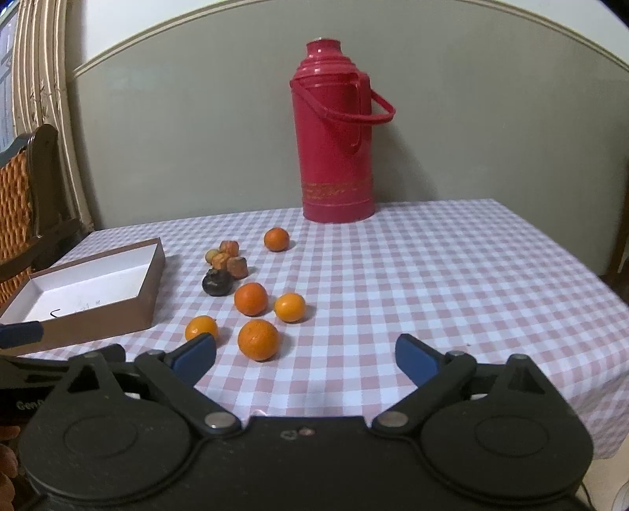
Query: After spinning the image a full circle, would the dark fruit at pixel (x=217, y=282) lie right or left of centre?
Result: Left.
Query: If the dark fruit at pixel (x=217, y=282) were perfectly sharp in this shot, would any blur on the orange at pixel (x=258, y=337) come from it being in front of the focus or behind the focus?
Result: In front of the focus.
